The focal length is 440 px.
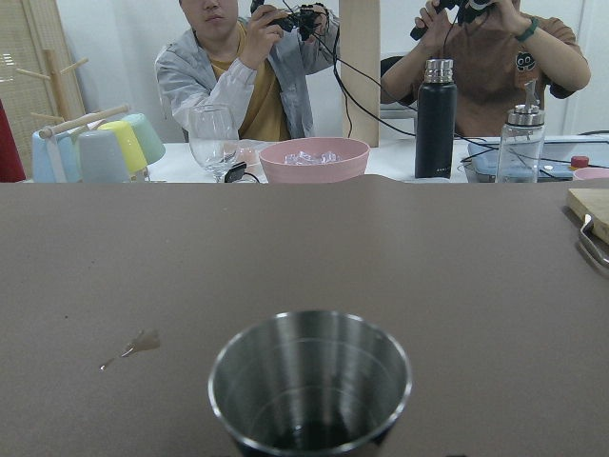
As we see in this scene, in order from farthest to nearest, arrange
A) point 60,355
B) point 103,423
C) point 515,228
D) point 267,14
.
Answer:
1. point 267,14
2. point 515,228
3. point 60,355
4. point 103,423

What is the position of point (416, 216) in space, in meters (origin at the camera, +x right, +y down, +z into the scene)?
(0.119, -0.015, 0.471)

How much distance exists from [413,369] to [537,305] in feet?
0.382

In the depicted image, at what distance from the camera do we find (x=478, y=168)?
860 millimetres

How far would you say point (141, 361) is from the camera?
0.287 m

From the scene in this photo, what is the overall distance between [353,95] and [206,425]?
3.245 ft

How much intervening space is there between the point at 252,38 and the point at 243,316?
986mm

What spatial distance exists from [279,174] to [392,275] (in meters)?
0.386

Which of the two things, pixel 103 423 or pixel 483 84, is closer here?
pixel 103 423

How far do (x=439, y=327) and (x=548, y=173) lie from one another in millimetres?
615

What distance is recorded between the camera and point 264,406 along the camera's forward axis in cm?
13.1

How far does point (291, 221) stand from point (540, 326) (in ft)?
0.864

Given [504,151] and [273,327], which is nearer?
[273,327]

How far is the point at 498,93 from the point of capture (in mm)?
1402

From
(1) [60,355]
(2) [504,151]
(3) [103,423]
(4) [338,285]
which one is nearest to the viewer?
(3) [103,423]

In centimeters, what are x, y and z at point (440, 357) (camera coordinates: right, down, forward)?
(8.4, 7.8, 27.4)

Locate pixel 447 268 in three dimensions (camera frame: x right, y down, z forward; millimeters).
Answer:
(119, 32, 369)

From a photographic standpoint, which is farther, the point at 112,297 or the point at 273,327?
the point at 112,297

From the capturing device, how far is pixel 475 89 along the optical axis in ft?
4.669

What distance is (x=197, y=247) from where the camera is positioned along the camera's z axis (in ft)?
1.437

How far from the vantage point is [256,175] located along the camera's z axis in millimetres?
881

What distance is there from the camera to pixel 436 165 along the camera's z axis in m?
0.859

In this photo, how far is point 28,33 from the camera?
1645 millimetres
